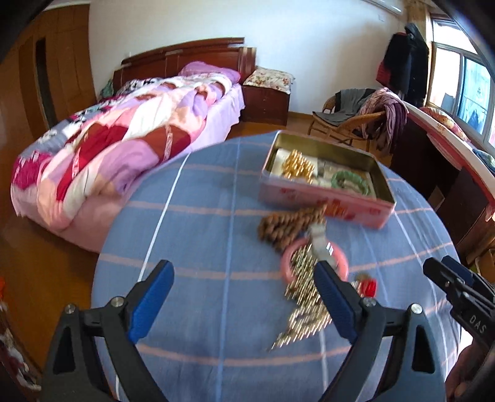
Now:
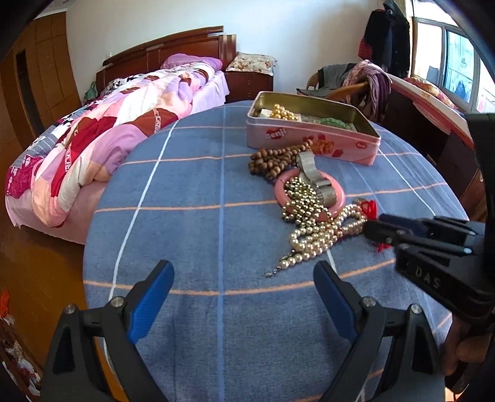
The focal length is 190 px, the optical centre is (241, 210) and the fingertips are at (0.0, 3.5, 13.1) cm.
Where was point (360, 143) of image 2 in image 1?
[374, 210]
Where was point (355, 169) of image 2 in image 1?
[364, 234]
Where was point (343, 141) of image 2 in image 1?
[357, 207]
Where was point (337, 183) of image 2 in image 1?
[344, 256]
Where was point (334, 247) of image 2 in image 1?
[328, 326]
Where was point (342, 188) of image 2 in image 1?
[347, 261]
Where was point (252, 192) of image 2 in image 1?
[259, 261]
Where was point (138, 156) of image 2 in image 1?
[146, 195]
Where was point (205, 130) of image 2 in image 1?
[216, 175]
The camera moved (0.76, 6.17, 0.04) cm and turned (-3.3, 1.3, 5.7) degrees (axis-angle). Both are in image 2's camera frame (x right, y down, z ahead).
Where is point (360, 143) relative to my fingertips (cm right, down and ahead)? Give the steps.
Same point in image 1: (374, 210)
Lens distortion: too large to triangulate
Depth by eye ≈ 21.3 cm
Right of the camera ≈ 16.5 cm
Down from the camera ≈ -9.3 cm
Offset = (right, down, depth) − fingertips = (16.5, -9.3, 21.3) − (0.0, 3.5, 13.1) = (16.5, -12.8, 8.2) cm
Would closing now pinch that exact spot? no
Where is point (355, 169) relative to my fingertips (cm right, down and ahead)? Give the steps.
Same point in image 1: (364, 234)
Lens distortion: too large to triangulate
Depth by eye ≈ 22.7 cm
Right of the camera ≈ 15.9 cm
Down from the camera ≈ -5.8 cm
Offset = (right, down, depth) − fingertips = (15.9, -5.8, 22.7) − (0.0, 3.5, 13.1) = (15.9, -9.3, 9.6) cm
Would closing now pinch that exact spot? no
